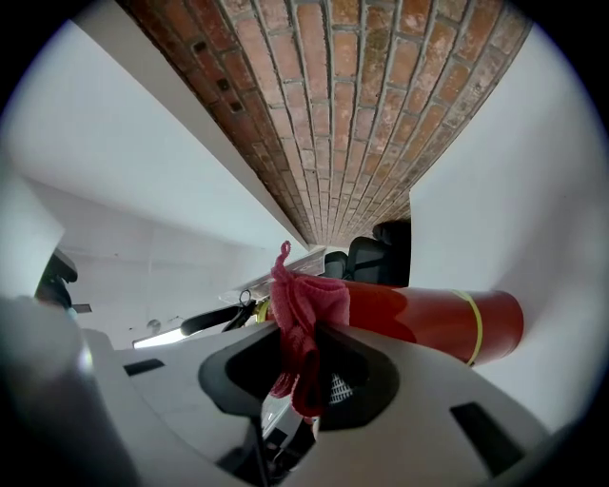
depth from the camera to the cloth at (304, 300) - 9 centimetres
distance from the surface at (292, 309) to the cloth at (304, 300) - 1 centimetre
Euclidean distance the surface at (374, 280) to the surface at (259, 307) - 67 centimetres
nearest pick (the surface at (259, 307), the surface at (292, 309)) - The surface at (292, 309)
